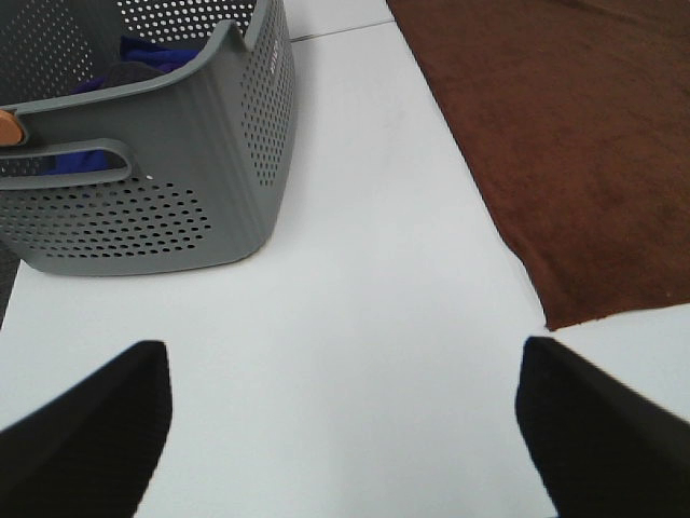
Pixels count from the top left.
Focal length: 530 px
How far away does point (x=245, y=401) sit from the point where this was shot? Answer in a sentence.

The z-distance from the camera to point (x=245, y=401) is 15.1 in.

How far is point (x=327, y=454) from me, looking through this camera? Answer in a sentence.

Point (x=327, y=454) lies at roughly 13.9 in from the camera.

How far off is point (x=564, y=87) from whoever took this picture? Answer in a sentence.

The photo places point (x=564, y=87) at a depth of 22.1 in.

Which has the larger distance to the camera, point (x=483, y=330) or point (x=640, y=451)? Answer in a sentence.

Comparing point (x=483, y=330) with point (x=640, y=451), the object at greater depth is point (x=483, y=330).

